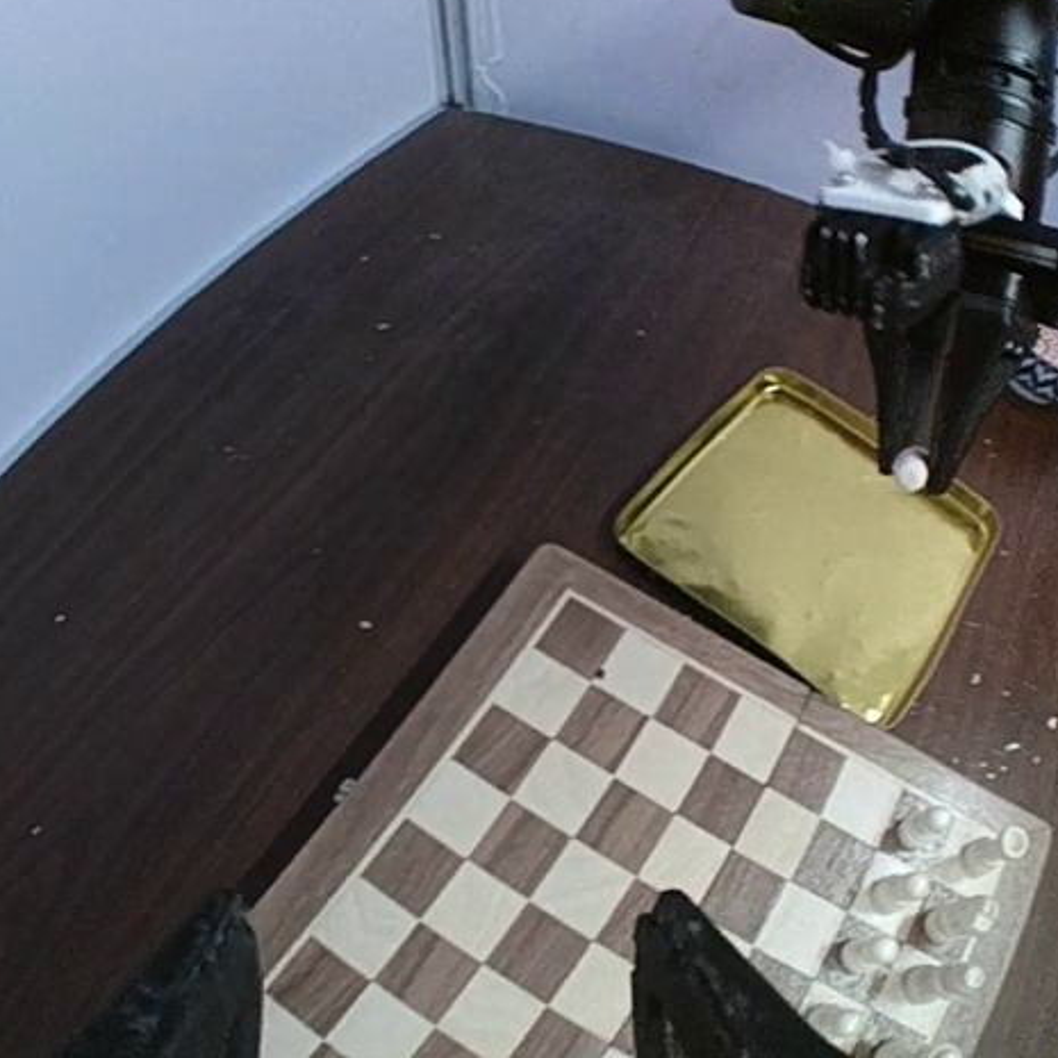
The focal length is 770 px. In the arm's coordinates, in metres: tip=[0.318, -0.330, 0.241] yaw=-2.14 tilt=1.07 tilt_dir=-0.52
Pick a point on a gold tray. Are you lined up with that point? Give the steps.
Gold tray: pixel (774, 522)
Spot straight below the gripper: (500, 995)
Offset right in the image ≈ 0.156 m
Offset up in the image ≈ 0.226 m
Image right, in the arm's axes = (cos(yaw), sin(yaw)) = (cos(-2.14), sin(-2.14)) = (-0.539, -0.842)
Image up, in the arm's axes = (-sin(yaw), cos(yaw)) = (0.842, -0.539)
Move = offset right × image right + offset up × image up = 0.156 × (-0.539, -0.842) + 0.226 × (0.842, -0.539) = (0.106, -0.253) m
New position = tip + move = (0.318, -0.330) + (0.106, -0.253) = (0.424, -0.583) m
Distance to move = √(0.106² + (-0.253)²) = 0.274 m
Lined up (within 0.02 m)? 0.274 ≥ 0.02, so no
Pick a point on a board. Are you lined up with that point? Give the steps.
Board: pixel (604, 756)
Spot straight below the gripper: (500, 995)
Offset right in the image ≈ 0.045 m
Offset up in the image ≈ 0.095 m
Image right, in the arm's axes = (cos(yaw), sin(yaw)) = (cos(-2.14), sin(-2.14)) = (-0.539, -0.842)
Image up, in the arm's axes = (-sin(yaw), cos(yaw)) = (0.842, -0.539)
Move = offset right × image right + offset up × image up = 0.045 × (-0.539, -0.842) + 0.095 × (0.842, -0.539) = (0.056, -0.089) m
New position = tip + move = (0.318, -0.330) + (0.056, -0.089) = (0.374, -0.419) m
Distance to move = √(0.056² + (-0.089)²) = 0.105 m
Lined up (within 0.02 m)? 0.105 ≥ 0.02, so no
